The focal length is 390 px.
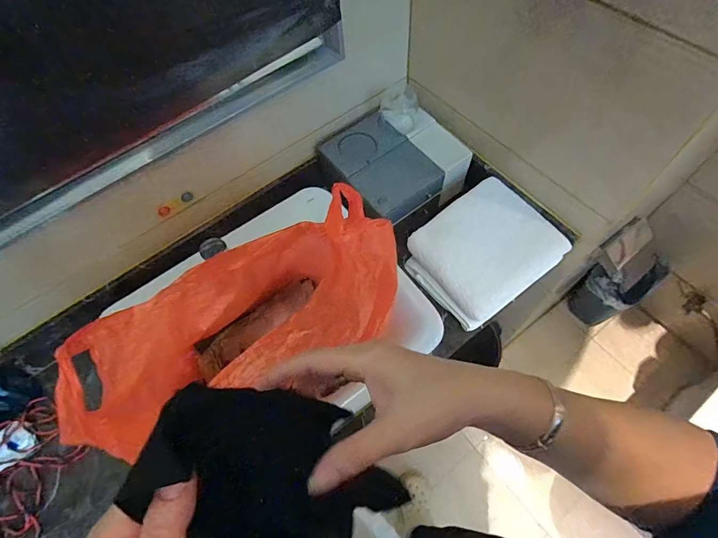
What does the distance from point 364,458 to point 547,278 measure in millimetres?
1448

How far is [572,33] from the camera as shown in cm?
56.5

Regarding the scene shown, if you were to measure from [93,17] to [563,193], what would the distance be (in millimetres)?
836

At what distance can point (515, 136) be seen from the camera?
0.773 meters

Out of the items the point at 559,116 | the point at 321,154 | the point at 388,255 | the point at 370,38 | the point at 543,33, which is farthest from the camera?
the point at 321,154

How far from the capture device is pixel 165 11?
596 mm

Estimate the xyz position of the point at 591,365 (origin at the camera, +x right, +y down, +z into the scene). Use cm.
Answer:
(85.3, 35.3, 142.9)

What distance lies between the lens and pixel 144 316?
20.93 inches

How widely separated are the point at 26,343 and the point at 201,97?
0.589m

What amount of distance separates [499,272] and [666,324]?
40.94 inches

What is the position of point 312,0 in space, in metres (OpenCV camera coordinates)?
(-0.074, -0.426, 0.618)

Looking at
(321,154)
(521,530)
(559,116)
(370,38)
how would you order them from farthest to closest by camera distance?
1. (521,530)
2. (321,154)
3. (370,38)
4. (559,116)

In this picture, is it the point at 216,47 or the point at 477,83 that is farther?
the point at 477,83

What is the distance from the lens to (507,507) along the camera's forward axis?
3.912 feet

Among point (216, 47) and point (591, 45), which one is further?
point (216, 47)

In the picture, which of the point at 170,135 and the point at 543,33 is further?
the point at 170,135

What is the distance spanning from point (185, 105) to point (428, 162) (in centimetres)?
48.1

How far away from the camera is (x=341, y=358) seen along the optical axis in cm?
26.3

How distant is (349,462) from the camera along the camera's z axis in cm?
24.0

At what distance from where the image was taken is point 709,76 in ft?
1.532

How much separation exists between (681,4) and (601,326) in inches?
49.10

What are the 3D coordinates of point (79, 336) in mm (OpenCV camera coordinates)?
(-331, 81, 462)

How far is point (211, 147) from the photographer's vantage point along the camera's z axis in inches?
29.50
